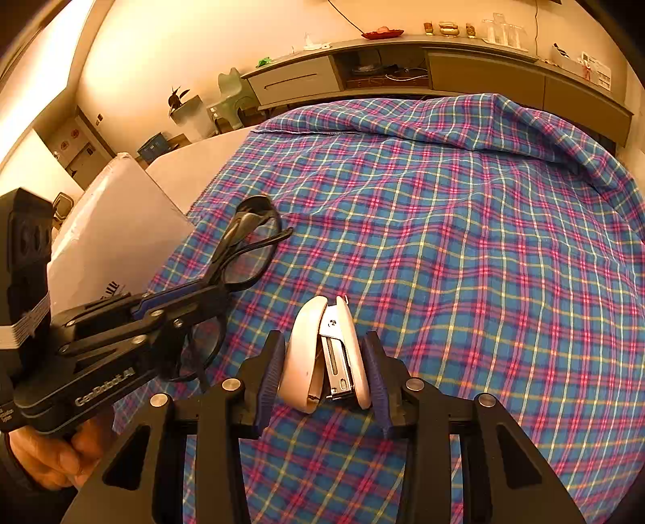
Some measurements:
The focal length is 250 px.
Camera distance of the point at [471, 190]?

Somewhere near 160mm.

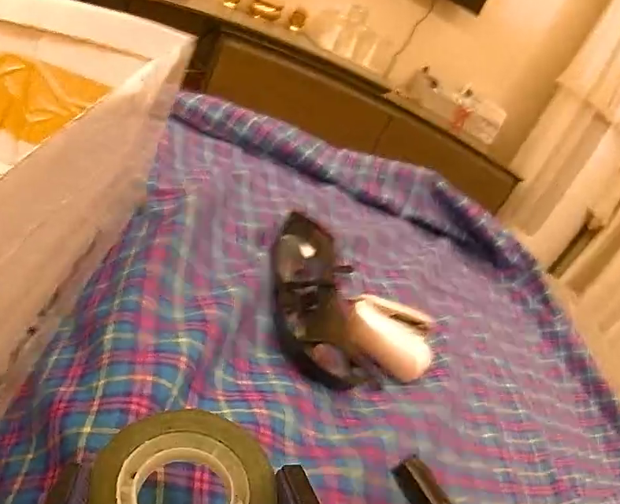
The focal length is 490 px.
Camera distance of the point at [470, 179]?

Somewhere near 1764mm.

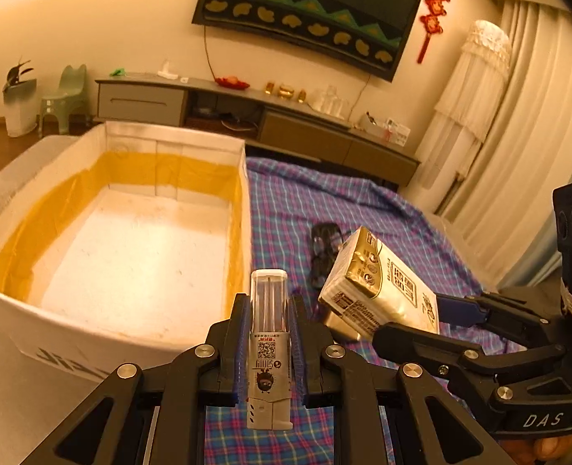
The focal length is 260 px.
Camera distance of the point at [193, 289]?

Somewhere near 287mm.

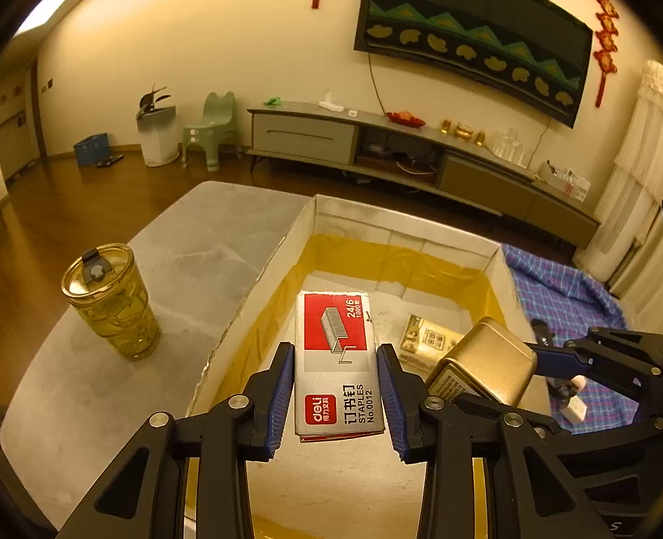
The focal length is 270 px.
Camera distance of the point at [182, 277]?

Somewhere near 351mm.

